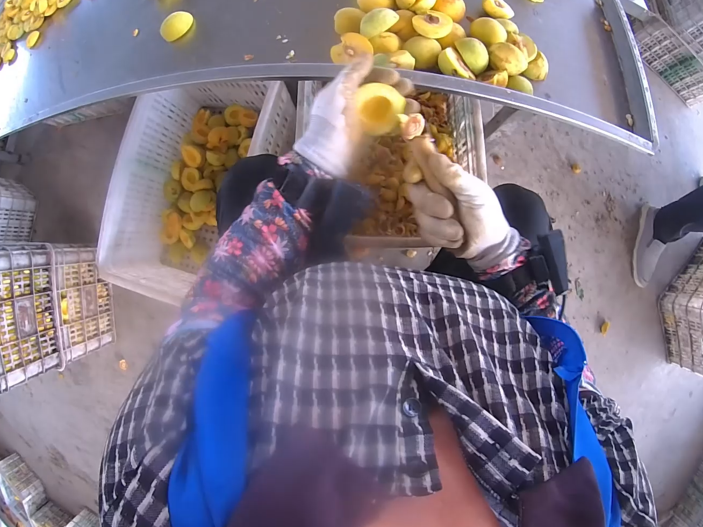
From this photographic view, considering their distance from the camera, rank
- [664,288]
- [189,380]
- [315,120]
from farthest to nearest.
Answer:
[664,288] > [315,120] > [189,380]

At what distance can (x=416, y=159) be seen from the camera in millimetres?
308

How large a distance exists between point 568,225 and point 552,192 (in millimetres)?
108

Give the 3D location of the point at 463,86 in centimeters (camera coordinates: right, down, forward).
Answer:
(14.8, -24.0, 38.1)

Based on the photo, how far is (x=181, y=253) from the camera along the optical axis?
0.869 meters

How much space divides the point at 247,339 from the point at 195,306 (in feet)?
0.321

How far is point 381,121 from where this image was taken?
0.331m

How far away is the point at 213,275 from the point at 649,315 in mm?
1296

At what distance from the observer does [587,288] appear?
817 millimetres

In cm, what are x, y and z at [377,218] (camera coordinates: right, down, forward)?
(5.5, -9.6, 70.1)

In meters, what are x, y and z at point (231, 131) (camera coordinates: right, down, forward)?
(-0.331, -0.361, 0.815)

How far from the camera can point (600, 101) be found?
0.422 m

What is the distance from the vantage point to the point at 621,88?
1.373 feet

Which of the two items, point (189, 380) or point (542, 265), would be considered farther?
point (542, 265)

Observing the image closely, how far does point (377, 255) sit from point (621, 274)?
816mm

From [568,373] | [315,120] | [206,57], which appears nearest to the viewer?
[568,373]

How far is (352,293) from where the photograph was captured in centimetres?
26.1

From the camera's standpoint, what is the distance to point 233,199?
0.448m

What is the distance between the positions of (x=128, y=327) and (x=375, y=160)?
1008 mm

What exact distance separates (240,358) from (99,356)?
1215mm

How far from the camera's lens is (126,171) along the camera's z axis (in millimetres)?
632

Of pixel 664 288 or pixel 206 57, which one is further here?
pixel 664 288
